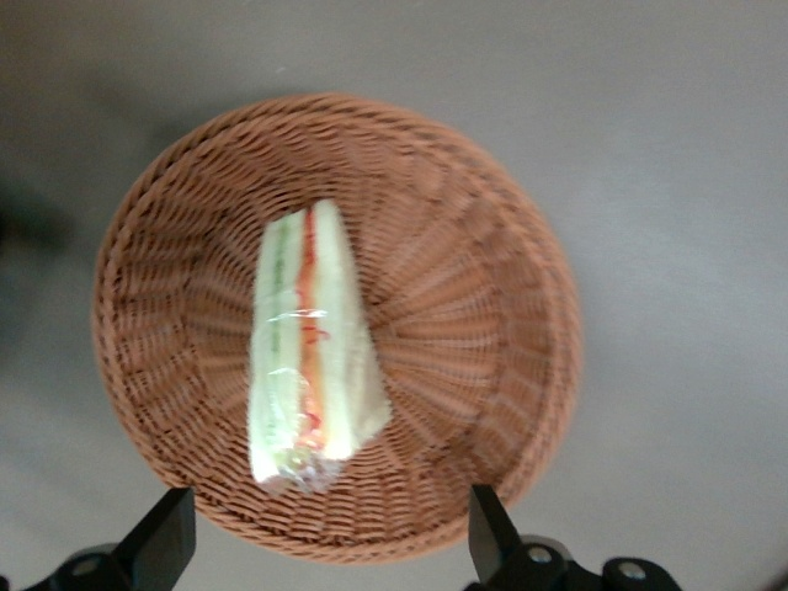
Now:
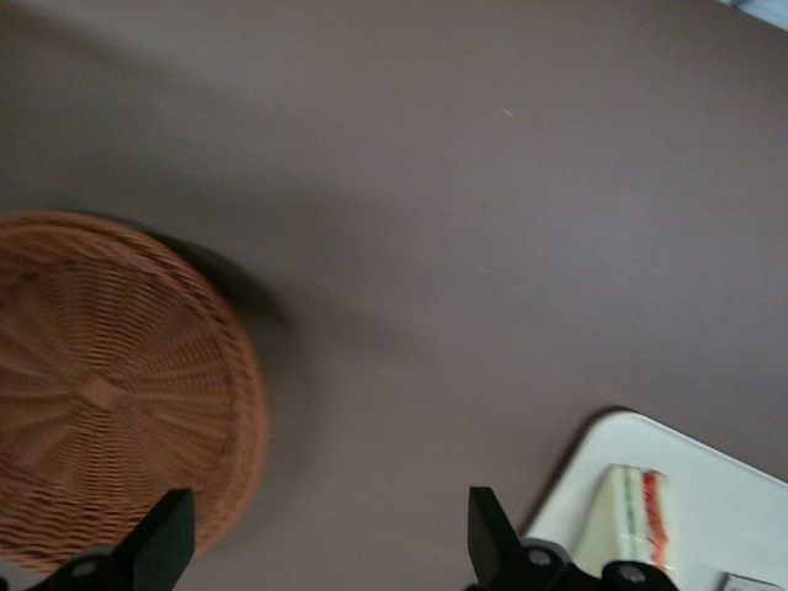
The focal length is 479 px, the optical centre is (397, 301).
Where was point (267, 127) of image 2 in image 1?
[622, 18]
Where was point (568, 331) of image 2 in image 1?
out of view
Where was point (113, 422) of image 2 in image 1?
hidden
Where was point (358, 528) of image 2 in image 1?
[592, 536]
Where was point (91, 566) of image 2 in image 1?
on the gripper
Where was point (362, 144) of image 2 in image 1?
[748, 59]
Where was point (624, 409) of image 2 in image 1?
out of view
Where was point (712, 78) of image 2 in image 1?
out of view
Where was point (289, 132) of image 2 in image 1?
[651, 29]
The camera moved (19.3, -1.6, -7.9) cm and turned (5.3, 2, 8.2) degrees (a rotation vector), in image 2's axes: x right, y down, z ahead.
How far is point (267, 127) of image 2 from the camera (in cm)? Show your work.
Same point in image 1: (622, 18)
Lens distortion: small
Corrected for the turn = (622, 18) rotated by (-5.3, -2, -8.2) degrees = (555, 52)
Parallax in x = 555 − 267 = 288 px
Pixels from centre = 555 − 397 = 158 px
Depth = (focal length × move right − pixels from centre × move ahead) ÷ parallax = (479 × 19.3 − 158 × (-7.9)) ÷ 288 = (9244.7 − (-1248.2)) ÷ 288 = 10492.9 ÷ 288 = 36.4 cm
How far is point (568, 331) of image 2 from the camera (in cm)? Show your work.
Same point in image 1: out of view, so can't triangulate
Depth ≈ 38.6 cm
